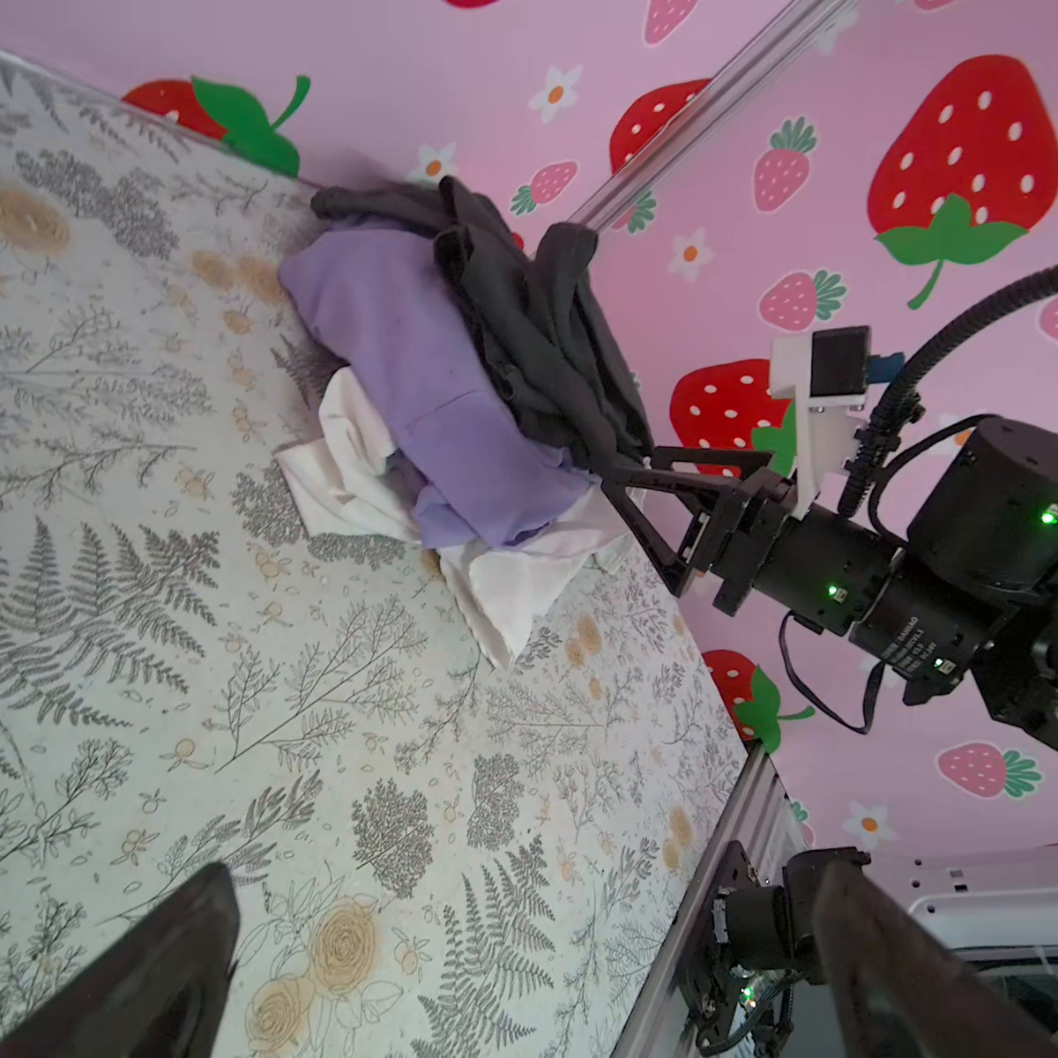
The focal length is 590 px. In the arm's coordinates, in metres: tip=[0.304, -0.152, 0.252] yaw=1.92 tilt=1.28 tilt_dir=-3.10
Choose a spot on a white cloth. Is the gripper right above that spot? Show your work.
White cloth: at (505, 582)
Spot straight below the gripper: (73, 1003)
Error right in the picture ≈ 0.183 m
Error up in the picture ≈ 0.260 m
Picture right, in the arm's axes = (cos(yaw), sin(yaw)) = (cos(1.92), sin(1.92)) = (-0.342, 0.940)
Picture up, in the arm's axes = (-sin(yaw), cos(yaw)) = (-0.940, -0.342)
Move = error right × picture right + error up × picture up = 0.183 × (-0.342, 0.940) + 0.260 × (-0.940, -0.342) = (-0.307, 0.083) m
Target = tip + move = (0.304, -0.152) + (-0.307, 0.083) = (-0.003, -0.069) m
Distance to move = √((-0.307)² + 0.083²) = 0.318 m
Lined up (within 0.02 m)? 0.318 ≥ 0.02, so no
